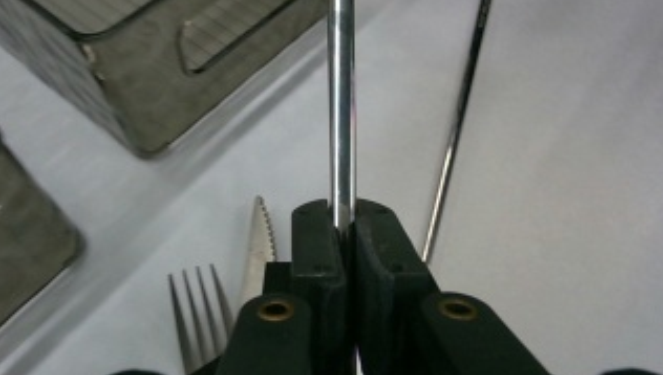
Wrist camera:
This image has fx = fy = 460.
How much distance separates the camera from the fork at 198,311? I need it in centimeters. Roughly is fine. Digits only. 18
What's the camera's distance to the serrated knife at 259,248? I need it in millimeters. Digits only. 186
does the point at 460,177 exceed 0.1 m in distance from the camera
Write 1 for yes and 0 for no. 1
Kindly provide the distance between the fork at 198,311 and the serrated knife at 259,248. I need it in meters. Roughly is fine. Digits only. 0.04
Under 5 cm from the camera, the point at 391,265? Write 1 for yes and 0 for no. 0
